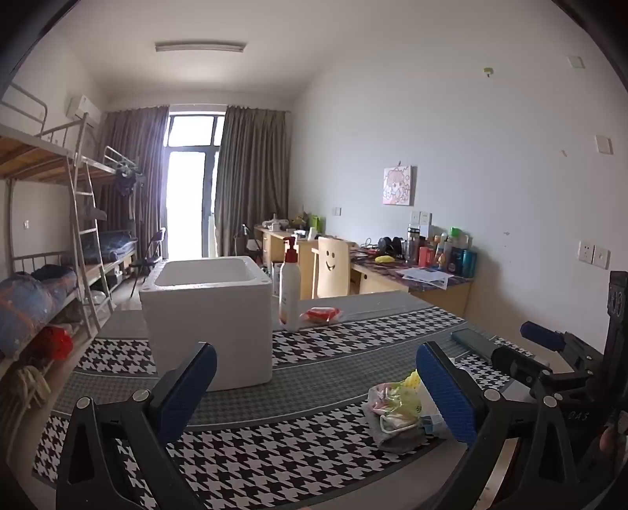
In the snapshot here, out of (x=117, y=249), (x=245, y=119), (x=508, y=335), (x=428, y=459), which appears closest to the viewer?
(x=428, y=459)

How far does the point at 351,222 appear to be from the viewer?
2.277 metres

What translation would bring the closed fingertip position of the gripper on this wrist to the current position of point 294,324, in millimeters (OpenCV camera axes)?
(-44, 72, 372)

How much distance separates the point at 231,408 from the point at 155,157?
3951 millimetres

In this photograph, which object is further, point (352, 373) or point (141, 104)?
point (141, 104)

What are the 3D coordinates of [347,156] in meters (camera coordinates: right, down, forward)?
(0.324, -1.189, 2.235)

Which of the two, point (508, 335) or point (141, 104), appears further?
point (141, 104)

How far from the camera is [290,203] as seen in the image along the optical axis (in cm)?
376.1

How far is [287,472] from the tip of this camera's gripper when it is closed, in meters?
0.185

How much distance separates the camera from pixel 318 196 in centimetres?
289.5

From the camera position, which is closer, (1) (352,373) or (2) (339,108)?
(1) (352,373)

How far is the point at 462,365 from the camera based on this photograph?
0.387m

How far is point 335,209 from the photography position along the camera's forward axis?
2.522 m

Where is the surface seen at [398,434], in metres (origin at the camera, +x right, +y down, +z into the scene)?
(0.095, 0.186, 0.223)

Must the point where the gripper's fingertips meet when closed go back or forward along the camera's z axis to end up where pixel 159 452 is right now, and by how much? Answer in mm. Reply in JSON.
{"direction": "back", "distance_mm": 92}

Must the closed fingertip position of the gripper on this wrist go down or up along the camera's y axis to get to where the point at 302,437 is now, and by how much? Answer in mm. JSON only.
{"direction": "down", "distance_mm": 161}

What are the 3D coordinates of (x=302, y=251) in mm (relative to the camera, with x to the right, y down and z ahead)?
(-106, -186, 2008)

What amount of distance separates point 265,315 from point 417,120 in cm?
177.5

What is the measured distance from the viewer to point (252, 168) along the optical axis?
139.40 inches

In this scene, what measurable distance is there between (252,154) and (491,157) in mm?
3449

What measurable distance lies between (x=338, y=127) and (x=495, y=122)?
181.0cm

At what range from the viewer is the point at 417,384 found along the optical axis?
0.308 metres

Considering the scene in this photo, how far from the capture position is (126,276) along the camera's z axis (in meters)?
2.552

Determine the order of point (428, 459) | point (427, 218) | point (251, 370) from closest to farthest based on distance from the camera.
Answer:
point (428, 459) → point (251, 370) → point (427, 218)

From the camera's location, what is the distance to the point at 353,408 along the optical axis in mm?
295

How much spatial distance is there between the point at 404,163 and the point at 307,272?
3.921 ft

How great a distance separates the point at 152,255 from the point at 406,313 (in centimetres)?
331.8
